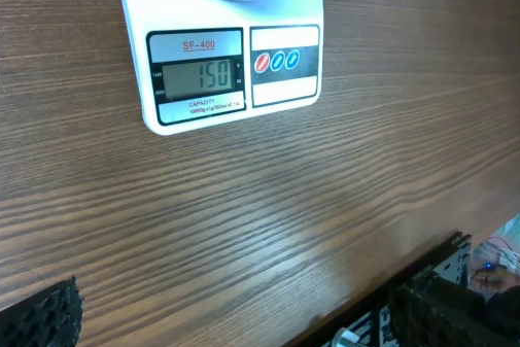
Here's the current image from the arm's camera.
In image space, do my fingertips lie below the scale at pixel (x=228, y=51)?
yes
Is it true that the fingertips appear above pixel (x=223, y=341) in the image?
yes
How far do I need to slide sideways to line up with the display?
26 millimeters left
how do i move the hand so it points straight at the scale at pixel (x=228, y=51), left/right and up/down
10 millimeters left and 53 millimeters up
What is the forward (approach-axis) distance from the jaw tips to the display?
152 millimeters
